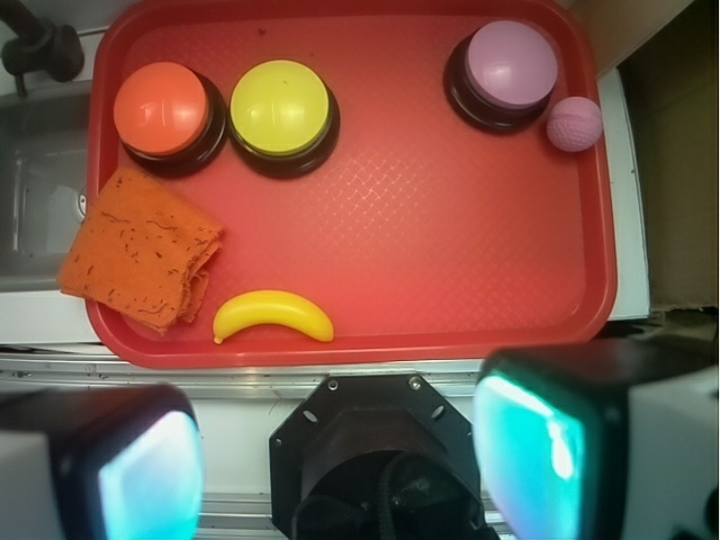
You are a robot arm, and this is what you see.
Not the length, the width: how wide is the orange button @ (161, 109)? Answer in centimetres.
6.7 cm

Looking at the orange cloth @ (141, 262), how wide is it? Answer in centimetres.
9.3 cm

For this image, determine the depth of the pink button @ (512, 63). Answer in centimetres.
25.7 cm

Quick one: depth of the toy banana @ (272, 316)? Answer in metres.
0.256 m

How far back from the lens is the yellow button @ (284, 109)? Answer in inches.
9.7 in

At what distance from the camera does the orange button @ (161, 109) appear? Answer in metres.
0.244 m

